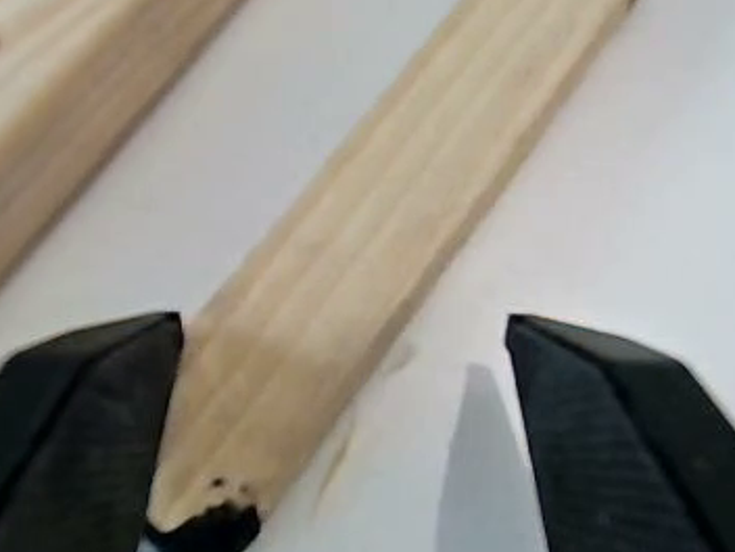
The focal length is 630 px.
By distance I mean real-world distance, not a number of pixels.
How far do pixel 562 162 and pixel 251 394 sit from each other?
0.242 feet

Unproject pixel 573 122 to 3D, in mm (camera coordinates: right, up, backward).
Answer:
(40, 30, -129)

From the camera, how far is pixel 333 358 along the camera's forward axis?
10.0 centimetres

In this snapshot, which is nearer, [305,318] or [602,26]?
[305,318]

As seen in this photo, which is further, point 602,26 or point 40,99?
point 602,26

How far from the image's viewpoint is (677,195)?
4.83 inches

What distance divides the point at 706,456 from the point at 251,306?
0.067 meters

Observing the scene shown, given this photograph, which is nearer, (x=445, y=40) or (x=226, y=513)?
(x=226, y=513)

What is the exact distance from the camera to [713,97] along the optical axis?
0.132 metres

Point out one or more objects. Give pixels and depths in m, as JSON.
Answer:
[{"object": "short crossbar", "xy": [420, 136], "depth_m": 0.117}]

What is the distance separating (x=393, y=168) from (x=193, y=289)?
4.2 centimetres

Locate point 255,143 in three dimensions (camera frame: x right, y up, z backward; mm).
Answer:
(-22, 26, -125)

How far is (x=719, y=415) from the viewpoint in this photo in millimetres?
66

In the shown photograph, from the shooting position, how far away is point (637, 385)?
70mm

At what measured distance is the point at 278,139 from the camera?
0.126 metres

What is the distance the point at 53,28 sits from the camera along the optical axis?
0.112 meters

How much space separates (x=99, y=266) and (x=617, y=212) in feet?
0.314

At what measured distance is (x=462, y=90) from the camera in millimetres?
121
